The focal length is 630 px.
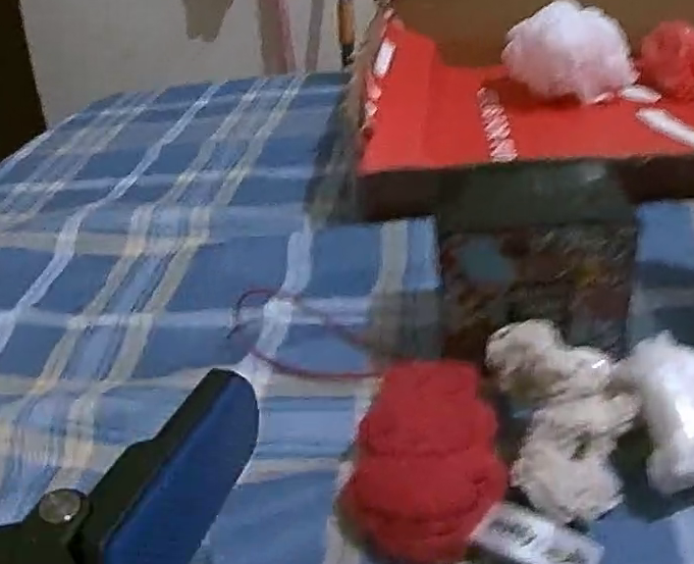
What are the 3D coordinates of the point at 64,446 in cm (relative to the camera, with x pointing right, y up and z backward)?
(-11.3, -6.5, -22.3)

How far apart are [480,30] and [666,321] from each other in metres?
0.346

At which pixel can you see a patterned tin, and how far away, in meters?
(536,261), 0.195 meters

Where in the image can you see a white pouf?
(569, 49)

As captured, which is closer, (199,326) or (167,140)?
(199,326)

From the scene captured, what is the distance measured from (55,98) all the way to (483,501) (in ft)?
5.844

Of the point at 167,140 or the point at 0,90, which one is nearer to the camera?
the point at 167,140

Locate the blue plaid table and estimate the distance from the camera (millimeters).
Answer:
(1, 284), 324 millimeters

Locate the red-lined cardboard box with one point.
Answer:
[431,140]

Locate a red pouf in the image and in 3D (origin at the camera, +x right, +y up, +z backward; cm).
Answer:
(680, 57), at (24.4, 16.6, -39.5)

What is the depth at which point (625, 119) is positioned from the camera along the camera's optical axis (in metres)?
0.384

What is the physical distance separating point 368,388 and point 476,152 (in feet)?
0.647

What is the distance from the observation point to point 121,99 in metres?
0.589

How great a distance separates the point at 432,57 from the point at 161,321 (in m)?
0.316

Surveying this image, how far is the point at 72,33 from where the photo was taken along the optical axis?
1485 mm

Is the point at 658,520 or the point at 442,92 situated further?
the point at 442,92

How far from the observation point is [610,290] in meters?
0.201

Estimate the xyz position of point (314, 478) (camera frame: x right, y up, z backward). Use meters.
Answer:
(-0.013, -0.064, -0.200)

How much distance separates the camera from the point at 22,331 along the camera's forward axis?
286 millimetres

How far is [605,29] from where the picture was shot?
15.20 inches

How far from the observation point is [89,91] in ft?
5.167

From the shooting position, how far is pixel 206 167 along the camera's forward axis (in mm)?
414

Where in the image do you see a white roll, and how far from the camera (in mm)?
[690,410], 160 mm
